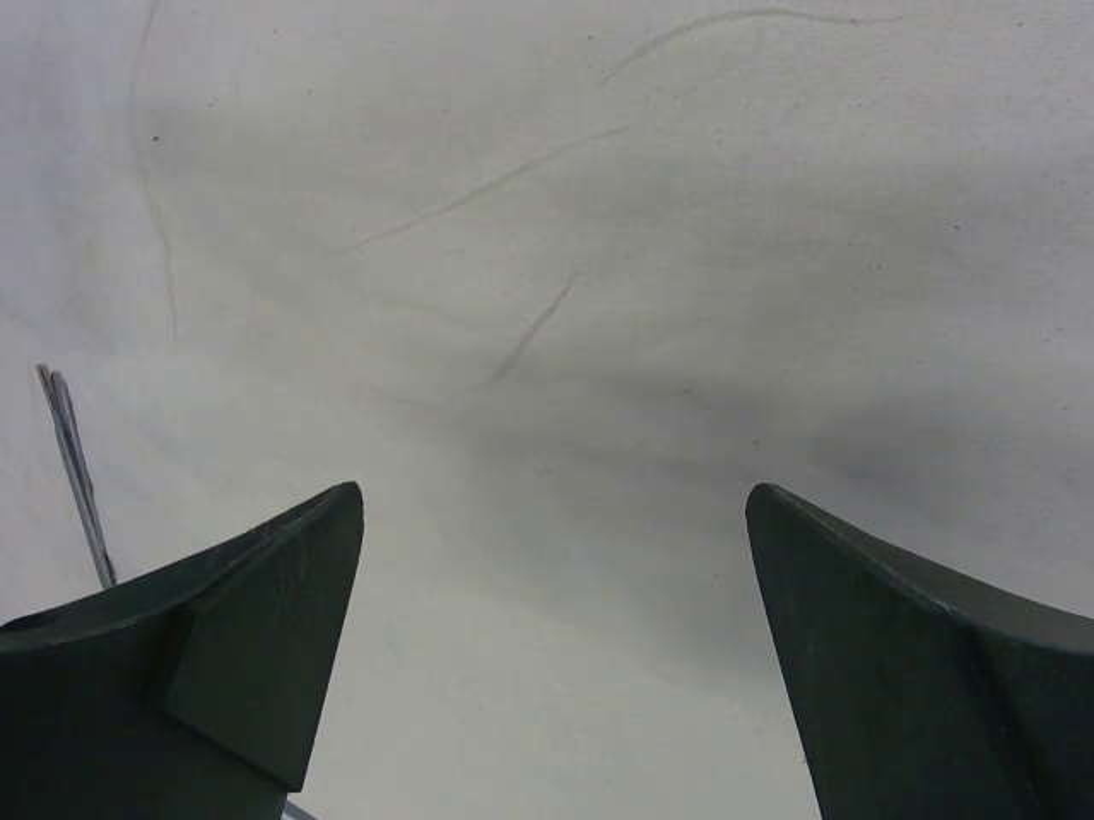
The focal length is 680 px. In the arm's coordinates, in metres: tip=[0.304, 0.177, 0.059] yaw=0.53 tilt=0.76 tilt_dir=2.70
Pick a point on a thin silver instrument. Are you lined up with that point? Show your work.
Thin silver instrument: pixel (77, 480)
Going straight down, the gripper lands at: (633, 445)
Error right in the picture: about -0.300 m
Error up in the picture: about -0.063 m
Picture right, in the arm's axes = (cos(yaw), sin(yaw)) = (cos(0.53), sin(0.53)) = (0.863, 0.506)
Picture up, in the arm's axes = (-sin(yaw), cos(yaw)) = (-0.506, 0.863)
Move = error right * picture right + error up * picture up = -0.300 * (0.863, 0.506) + (-0.063) * (-0.506, 0.863) = (-0.227, -0.206) m
Goal = tip + move = (0.304, 0.177) + (-0.227, -0.206) = (0.077, -0.029) m
Length of the move = sqrt((-0.227)^2 + (-0.206)^2) = 0.307 m
Lined up (within 0.02 m)? 0.307 >= 0.02, so no
